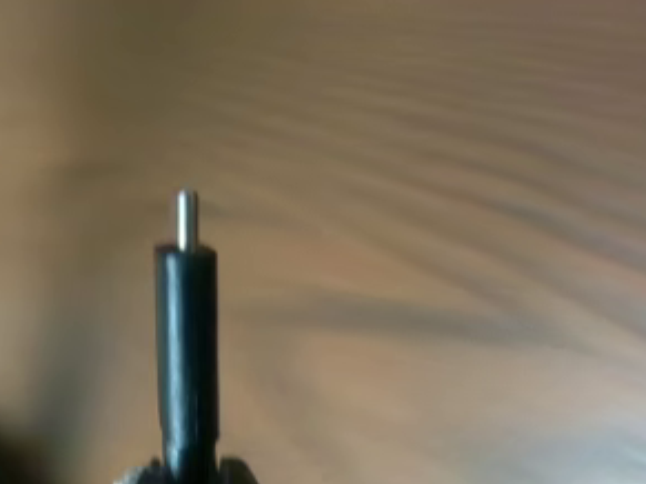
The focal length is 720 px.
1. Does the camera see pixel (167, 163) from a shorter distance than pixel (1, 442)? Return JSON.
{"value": true}
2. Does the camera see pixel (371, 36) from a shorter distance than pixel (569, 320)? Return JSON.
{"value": false}
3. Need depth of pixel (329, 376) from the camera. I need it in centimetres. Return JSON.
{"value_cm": 22.1}
